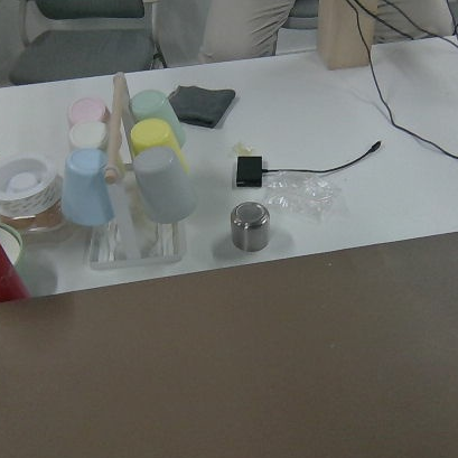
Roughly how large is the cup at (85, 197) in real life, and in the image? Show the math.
Physical size ≈ 9.7 cm
Opposite edges: (80, 149), (89, 226)
Size in pixels = √((89 − 80)² + (226 − 149)²) = 78 px
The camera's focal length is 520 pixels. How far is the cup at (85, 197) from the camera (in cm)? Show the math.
Depth = focal length × physical size ÷ size in pixels = 520 × 9.7 ÷ 78 = 64.7 cm
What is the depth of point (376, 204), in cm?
82.6
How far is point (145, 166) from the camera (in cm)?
63.8
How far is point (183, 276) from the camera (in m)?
0.596
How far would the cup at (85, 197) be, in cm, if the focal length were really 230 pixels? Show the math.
Depth = focal length × physical size ÷ size in pixels = 230 × 9.7 ÷ 78 = 28.6 cm
